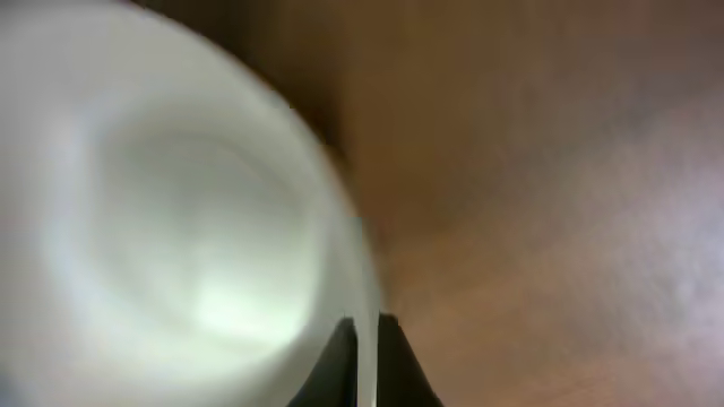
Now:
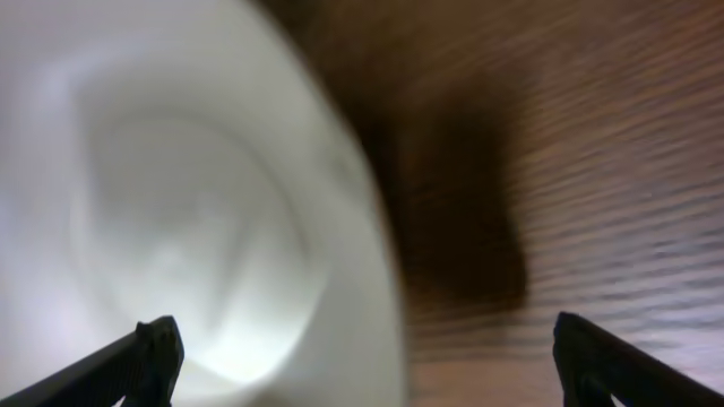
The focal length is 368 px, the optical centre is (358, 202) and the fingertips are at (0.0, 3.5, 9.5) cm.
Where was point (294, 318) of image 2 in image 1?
[297, 273]
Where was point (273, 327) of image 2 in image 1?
[281, 286]
